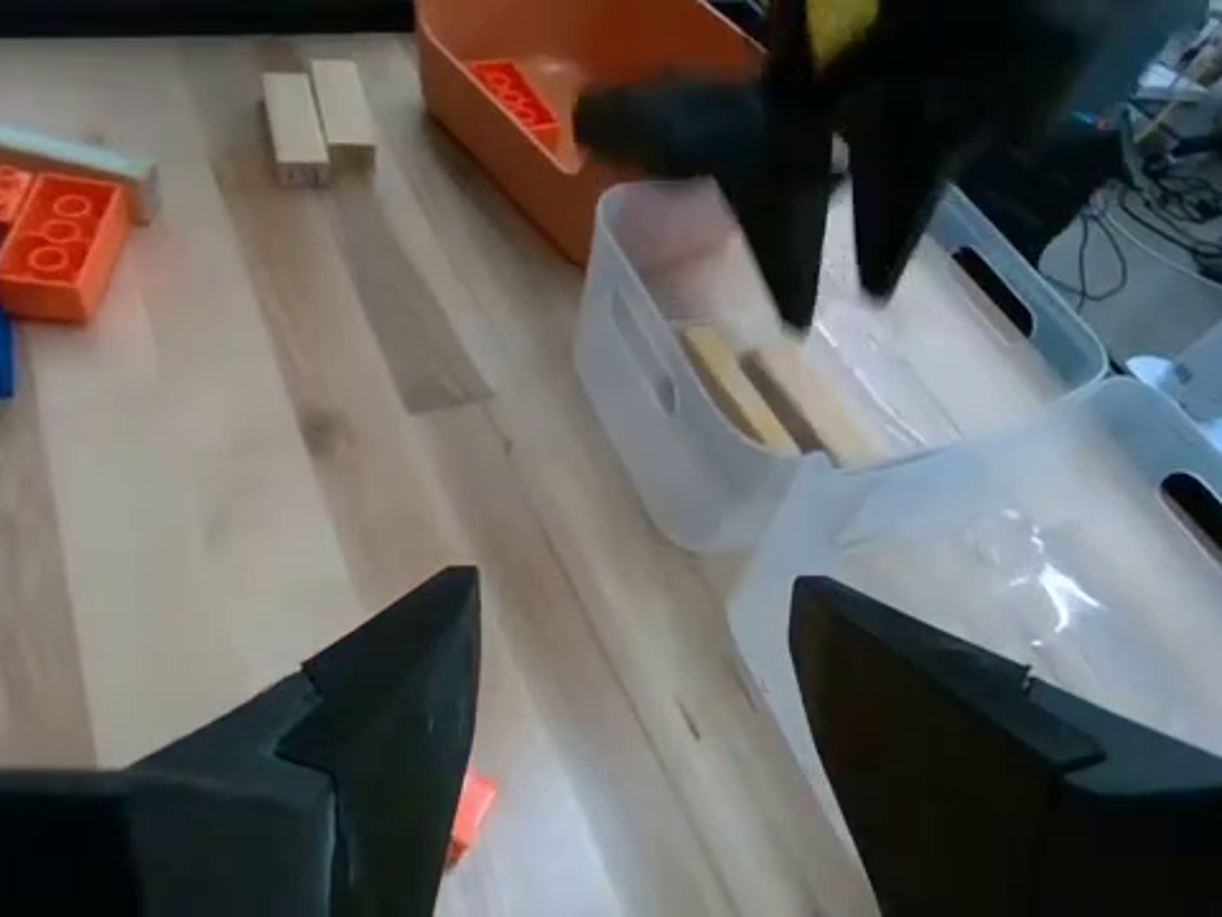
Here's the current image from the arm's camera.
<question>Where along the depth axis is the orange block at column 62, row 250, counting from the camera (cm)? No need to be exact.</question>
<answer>33cm</answer>
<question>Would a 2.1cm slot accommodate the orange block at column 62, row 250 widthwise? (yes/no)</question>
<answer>no</answer>
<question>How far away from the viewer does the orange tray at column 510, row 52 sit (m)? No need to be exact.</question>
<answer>0.51m</answer>
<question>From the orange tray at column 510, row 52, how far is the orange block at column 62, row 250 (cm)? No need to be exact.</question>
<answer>29cm</answer>
